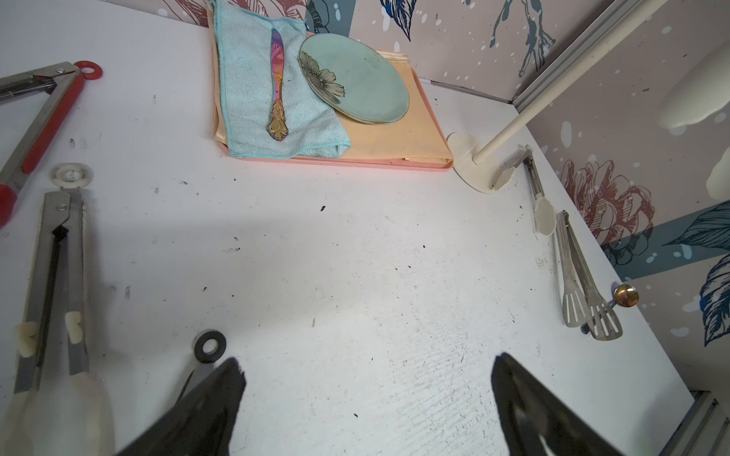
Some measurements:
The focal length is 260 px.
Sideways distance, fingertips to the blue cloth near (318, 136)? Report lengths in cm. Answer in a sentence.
Relative to the jaws, the side-to-side position of the blue cloth near (318, 136) is 5.7 centimetres left.
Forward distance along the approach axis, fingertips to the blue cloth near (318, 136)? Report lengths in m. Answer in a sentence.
Looking down the gripper's axis, the fingertips are behind the blue cloth near (318, 136) by 0.271 metres.
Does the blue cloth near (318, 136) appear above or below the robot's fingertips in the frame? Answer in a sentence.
The blue cloth near (318, 136) appears above the robot's fingertips in the frame.
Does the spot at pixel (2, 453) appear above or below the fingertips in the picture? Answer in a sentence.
In the picture, the spot at pixel (2, 453) is below the fingertips.
